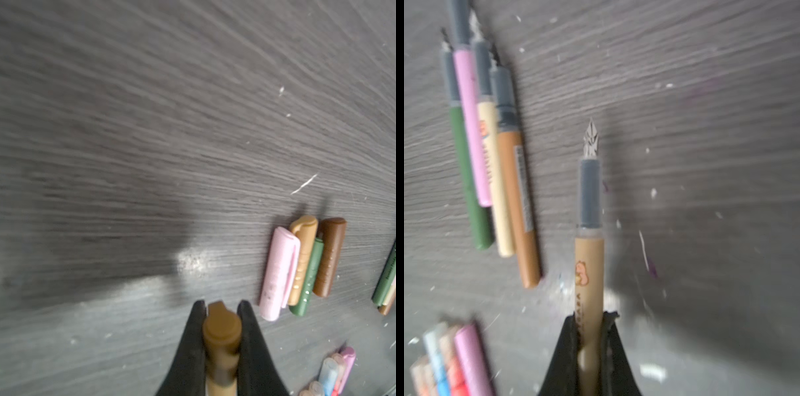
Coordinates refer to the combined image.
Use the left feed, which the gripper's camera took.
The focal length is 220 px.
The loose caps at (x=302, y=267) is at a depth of 139 mm.
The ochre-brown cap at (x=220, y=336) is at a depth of 70 mm.
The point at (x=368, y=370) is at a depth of 341 mm.
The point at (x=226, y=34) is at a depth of 85 mm.
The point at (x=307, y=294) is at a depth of 152 mm.
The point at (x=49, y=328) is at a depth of 94 mm.
